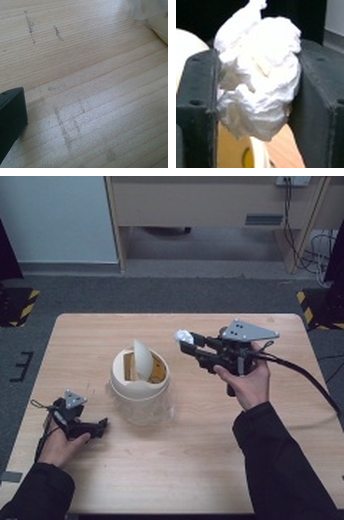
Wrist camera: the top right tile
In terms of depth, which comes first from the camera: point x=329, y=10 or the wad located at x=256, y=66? the wad located at x=256, y=66
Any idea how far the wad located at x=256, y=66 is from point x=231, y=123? 1.8 cm
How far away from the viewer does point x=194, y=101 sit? 7.5 cm
